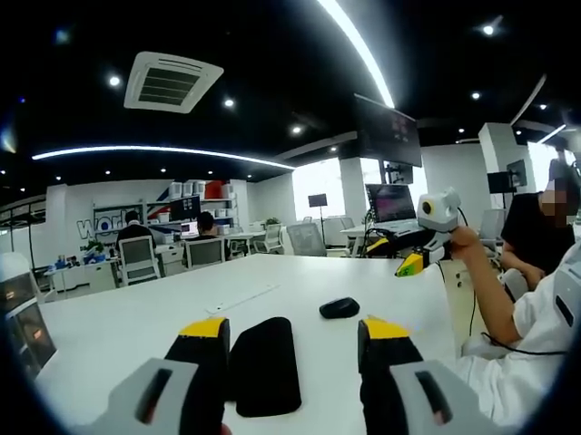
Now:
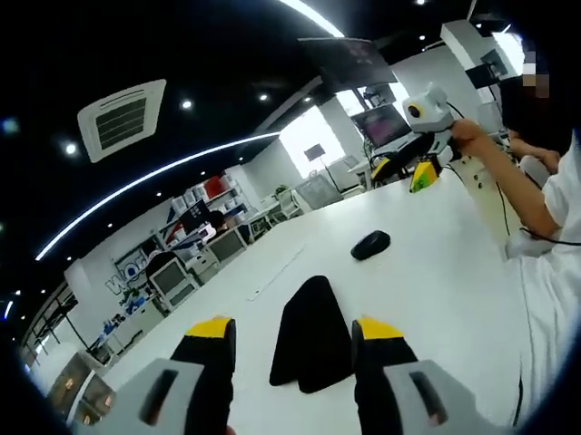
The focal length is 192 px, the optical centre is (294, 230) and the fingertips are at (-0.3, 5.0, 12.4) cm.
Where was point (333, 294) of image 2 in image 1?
[292, 340]
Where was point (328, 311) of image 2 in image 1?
[283, 355]
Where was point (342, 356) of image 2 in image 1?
[287, 396]
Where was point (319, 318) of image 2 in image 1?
[273, 356]
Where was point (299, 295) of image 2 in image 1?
[259, 328]
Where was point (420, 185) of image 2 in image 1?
[405, 272]
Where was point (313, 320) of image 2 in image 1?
[267, 356]
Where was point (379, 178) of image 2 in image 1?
[372, 253]
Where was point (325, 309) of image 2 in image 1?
[281, 352]
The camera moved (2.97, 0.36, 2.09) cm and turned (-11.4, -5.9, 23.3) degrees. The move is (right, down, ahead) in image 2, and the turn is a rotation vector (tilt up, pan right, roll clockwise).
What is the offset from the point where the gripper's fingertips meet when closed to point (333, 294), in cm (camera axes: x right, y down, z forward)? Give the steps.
Same point in image 1: (292, 340)
Lens distortion: too large to triangulate
Depth by eye ≈ 32.5 cm
Right of the camera ≈ 7.1 cm
Down from the camera ≈ 11.5 cm
From the fingertips = (right, down, depth) - fingertips = (7.1, 11.5, 32.5) - (-0.3, 5.0, 12.4) = (7.4, 6.5, 20.1) cm
Between the fingers? no
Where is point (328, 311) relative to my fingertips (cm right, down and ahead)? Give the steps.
Same point in image 1: (283, 355)
Lens distortion: too large to triangulate
Depth by eye ≈ 30.0 cm
Right of the camera ≈ 5.8 cm
Down from the camera ≈ 13.8 cm
From the fingertips = (right, down, depth) - fingertips = (5.8, 13.8, 30.0) - (-0.3, 5.0, 12.4) = (6.1, 8.8, 17.6) cm
Between the fingers? no
